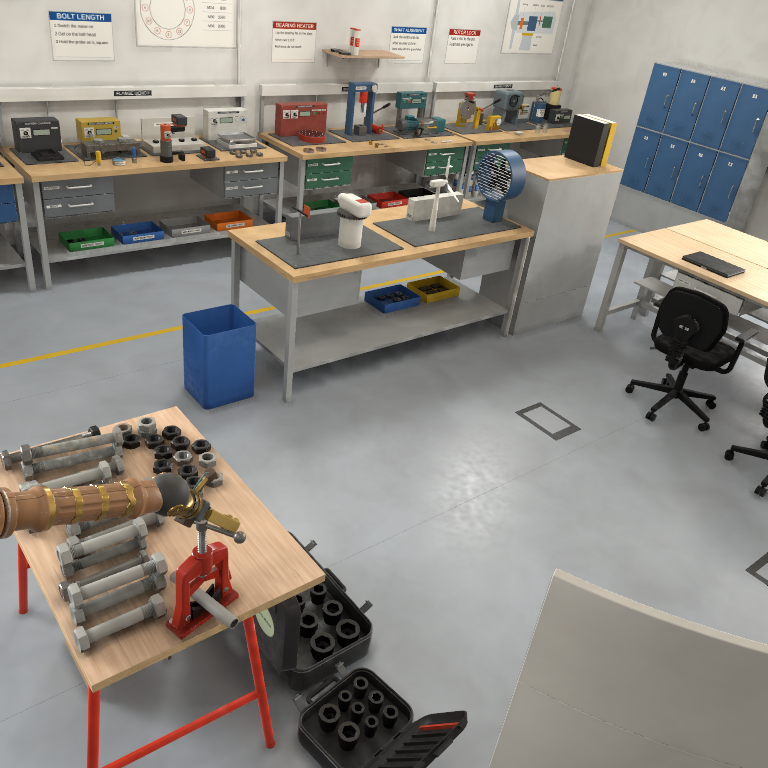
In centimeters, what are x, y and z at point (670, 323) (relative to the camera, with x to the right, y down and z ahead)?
(178.0, -37.6, 457.3)

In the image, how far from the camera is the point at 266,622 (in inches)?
105.77

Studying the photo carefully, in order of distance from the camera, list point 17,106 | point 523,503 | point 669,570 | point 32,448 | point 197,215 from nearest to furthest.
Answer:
point 32,448, point 669,570, point 523,503, point 17,106, point 197,215

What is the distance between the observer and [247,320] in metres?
4.353

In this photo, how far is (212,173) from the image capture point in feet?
19.598

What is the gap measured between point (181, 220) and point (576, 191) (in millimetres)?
3194

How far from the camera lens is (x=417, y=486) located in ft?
13.036

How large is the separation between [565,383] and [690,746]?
12.102 feet

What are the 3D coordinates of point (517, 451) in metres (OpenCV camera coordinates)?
(0.791, 0.400, 4.361)

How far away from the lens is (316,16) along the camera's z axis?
644.7cm

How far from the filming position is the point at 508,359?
5324 mm

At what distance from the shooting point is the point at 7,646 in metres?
2.849

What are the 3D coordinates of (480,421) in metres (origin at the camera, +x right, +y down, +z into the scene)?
(0.601, 0.234, 4.588)

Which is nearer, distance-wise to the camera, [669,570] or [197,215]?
[669,570]

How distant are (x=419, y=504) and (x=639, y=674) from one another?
235.3 centimetres

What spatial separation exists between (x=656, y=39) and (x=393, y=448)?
6.274 m

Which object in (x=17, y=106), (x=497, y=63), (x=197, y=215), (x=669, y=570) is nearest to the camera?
(x=669, y=570)

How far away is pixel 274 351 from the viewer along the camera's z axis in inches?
180.03

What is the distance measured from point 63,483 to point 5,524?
107.6cm

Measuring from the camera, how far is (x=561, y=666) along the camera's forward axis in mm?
1602

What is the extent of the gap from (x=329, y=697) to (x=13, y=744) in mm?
1096

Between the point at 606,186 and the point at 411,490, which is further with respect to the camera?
the point at 606,186

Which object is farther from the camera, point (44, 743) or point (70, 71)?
point (70, 71)
